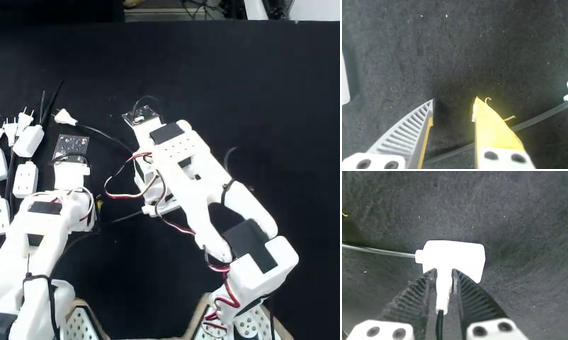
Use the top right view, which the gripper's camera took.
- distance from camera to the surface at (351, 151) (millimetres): 131
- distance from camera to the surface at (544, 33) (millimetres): 126
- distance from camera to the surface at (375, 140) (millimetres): 131
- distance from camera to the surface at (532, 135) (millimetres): 130
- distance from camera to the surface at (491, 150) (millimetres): 75
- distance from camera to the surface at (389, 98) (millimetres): 128
